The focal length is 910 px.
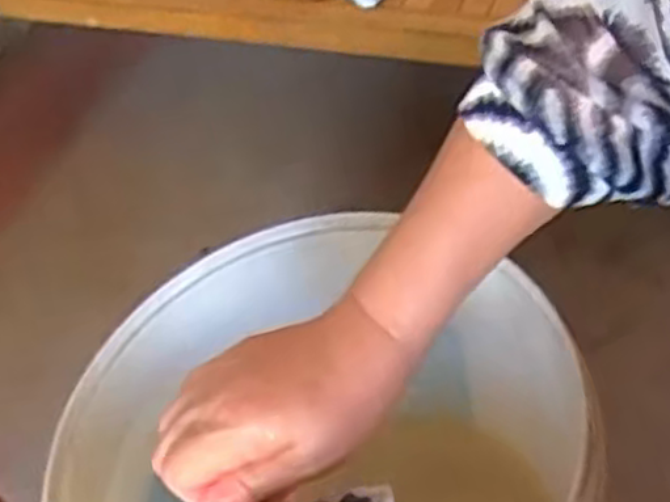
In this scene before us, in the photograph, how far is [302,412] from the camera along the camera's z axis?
0.398 meters

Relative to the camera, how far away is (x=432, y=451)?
2.169 feet

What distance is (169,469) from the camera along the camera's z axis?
417mm

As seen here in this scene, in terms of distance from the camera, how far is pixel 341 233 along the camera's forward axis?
23.89 inches

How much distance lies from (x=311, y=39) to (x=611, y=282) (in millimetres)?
374

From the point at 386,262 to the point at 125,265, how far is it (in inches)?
27.24

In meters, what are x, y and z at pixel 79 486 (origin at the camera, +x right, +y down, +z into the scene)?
(-0.131, 0.122, 0.532)

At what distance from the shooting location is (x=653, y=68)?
1.170 ft

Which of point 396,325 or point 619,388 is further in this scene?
point 619,388

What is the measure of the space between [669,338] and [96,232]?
2.106ft

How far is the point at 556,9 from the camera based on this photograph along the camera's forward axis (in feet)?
1.249

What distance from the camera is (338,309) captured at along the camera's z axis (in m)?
0.427

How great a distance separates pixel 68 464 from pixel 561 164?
31.1cm

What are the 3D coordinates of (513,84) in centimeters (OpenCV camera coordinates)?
(7.8, -7.3, 38.9)

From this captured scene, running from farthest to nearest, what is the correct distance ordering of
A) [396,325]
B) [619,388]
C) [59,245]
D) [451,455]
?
[59,245], [619,388], [451,455], [396,325]

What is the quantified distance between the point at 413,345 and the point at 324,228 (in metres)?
0.204

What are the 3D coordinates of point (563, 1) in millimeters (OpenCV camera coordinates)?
(98, -108, 378)

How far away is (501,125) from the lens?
391mm

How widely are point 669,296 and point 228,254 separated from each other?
19.12 inches

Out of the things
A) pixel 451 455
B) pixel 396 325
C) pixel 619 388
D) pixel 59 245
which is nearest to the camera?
pixel 396 325

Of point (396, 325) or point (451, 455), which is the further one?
point (451, 455)

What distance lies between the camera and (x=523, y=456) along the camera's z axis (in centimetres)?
64.5
